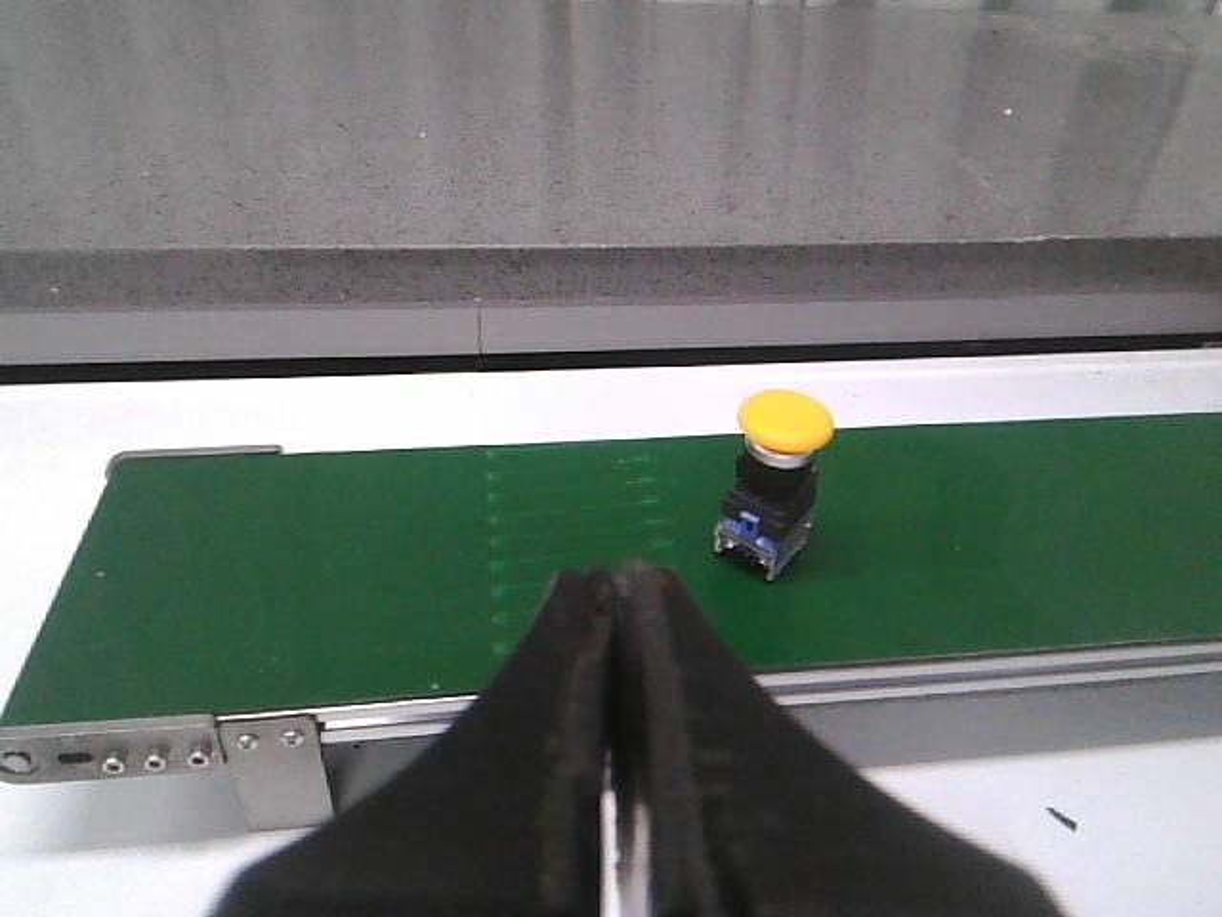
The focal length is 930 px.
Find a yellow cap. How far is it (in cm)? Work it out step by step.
Position in the image: (787, 421)
Edge pixels: (739, 422), (831, 422)
Span in pixels = 831 − 739 = 92 px
Actual span ≈ 3.5 cm
Depth = focal length × actual span / span in pixels = 930 × 3.5 / 92 = 35.4 cm
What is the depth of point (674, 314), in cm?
63.2
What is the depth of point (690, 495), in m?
0.441
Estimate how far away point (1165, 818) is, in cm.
39.4
